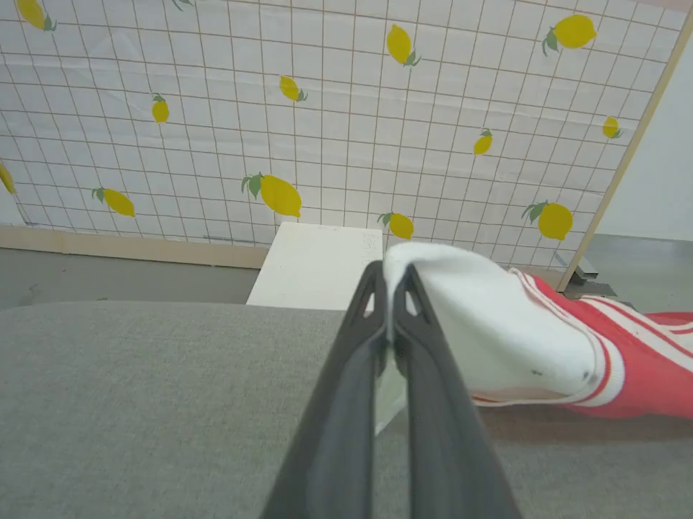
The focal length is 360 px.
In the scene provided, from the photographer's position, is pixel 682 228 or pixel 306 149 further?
pixel 682 228

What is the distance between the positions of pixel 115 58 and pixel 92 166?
0.746 feet

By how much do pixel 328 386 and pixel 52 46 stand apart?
79.5 centimetres

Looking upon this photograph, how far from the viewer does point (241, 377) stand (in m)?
0.219

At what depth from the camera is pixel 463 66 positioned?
561 mm

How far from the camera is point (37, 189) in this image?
74.9 centimetres

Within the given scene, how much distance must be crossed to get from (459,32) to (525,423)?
574 mm

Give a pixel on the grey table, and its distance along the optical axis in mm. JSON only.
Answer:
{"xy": [98, 404], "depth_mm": 204}

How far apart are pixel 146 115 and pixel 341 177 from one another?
0.365m

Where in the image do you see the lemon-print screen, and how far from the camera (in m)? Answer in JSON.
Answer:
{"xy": [278, 108], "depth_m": 0.622}

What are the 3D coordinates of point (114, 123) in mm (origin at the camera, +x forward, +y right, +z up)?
(656, -421, 248)

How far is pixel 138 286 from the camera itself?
800 mm

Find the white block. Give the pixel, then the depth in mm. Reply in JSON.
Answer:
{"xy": [314, 267], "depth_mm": 658}

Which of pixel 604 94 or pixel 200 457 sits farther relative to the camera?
pixel 604 94

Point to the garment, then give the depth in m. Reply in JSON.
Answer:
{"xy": [675, 390], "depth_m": 0.169}

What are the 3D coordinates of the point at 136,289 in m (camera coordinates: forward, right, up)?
(0.794, -0.450, -0.063)

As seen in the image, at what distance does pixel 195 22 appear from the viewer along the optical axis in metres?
0.549

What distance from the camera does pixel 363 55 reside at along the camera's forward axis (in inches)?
22.16

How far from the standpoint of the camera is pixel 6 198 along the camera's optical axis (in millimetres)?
765

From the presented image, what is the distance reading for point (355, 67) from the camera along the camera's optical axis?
1.880ft

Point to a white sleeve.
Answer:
(494, 325)
